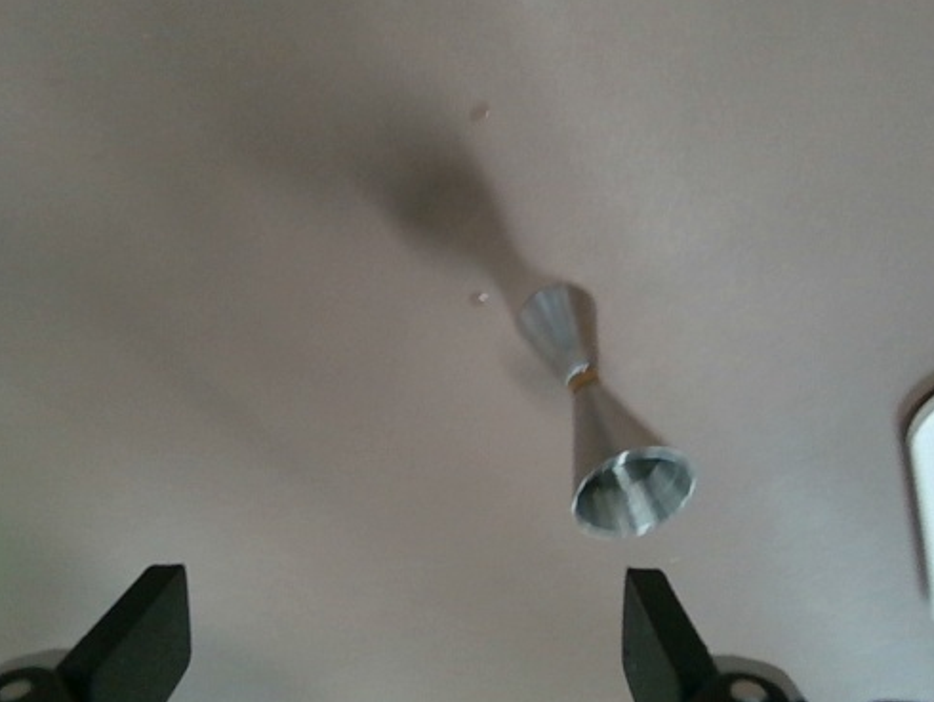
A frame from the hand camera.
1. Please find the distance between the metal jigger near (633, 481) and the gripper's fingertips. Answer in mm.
Straight-line range from the fingertips to the metal jigger near (633, 481): 148 mm.
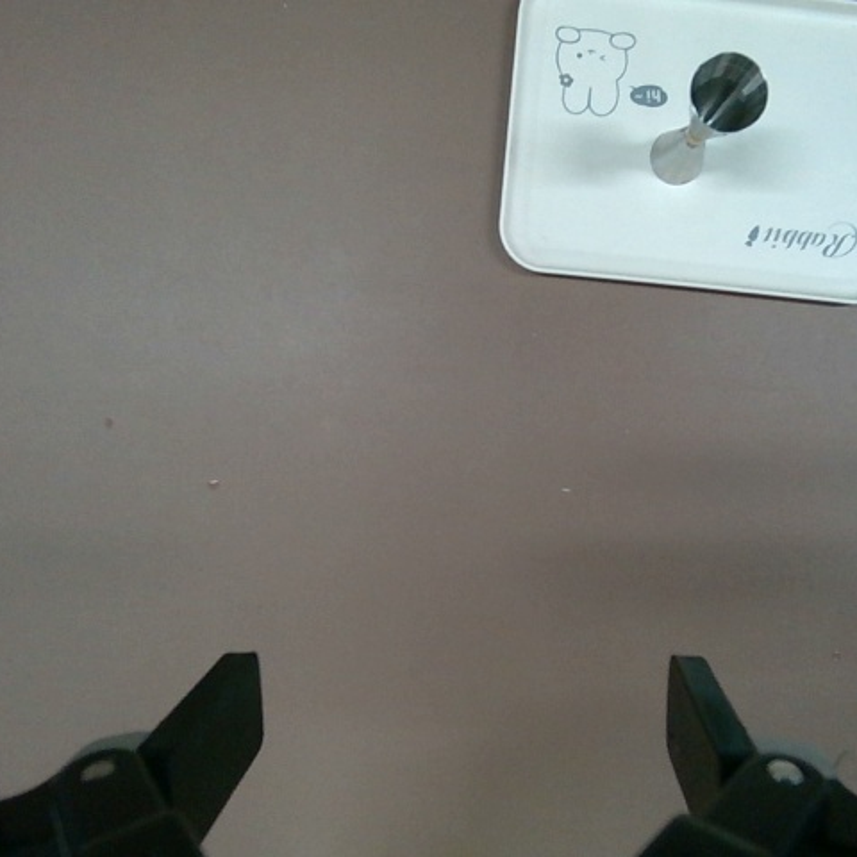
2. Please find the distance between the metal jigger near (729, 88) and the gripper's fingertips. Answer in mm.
Straight-line range from the fingertips to the metal jigger near (729, 88): 388 mm.
